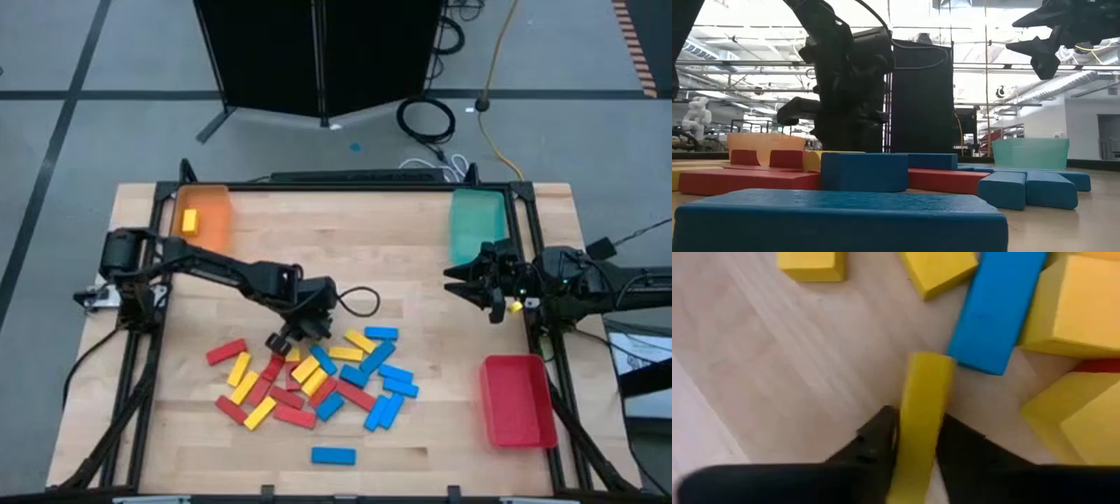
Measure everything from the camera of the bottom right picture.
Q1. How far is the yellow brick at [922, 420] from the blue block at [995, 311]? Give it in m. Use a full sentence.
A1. A string stretched from the yellow brick at [922, 420] to the blue block at [995, 311] would measure 0.05 m.

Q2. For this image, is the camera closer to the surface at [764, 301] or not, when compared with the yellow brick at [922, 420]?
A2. Nope

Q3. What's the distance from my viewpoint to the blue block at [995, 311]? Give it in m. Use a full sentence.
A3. In this image, the depth of the blue block at [995, 311] is roughly 0.09 m.

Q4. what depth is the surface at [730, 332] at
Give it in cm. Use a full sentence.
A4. Looking through the camera, the surface at [730, 332] is about 11 cm away.

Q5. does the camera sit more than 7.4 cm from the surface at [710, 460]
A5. Yep

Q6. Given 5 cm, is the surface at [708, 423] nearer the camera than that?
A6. Nope

